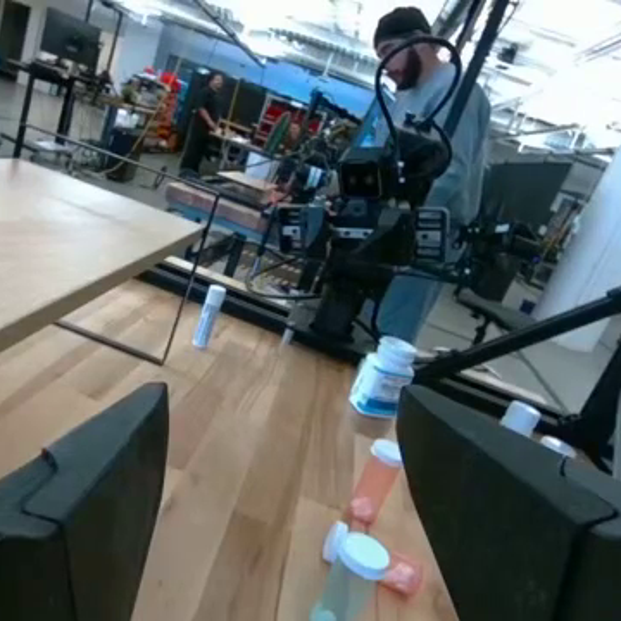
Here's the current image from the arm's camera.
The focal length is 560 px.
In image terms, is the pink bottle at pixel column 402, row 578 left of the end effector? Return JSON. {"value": false}
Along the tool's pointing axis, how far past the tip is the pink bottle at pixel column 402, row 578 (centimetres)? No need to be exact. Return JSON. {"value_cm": 19}
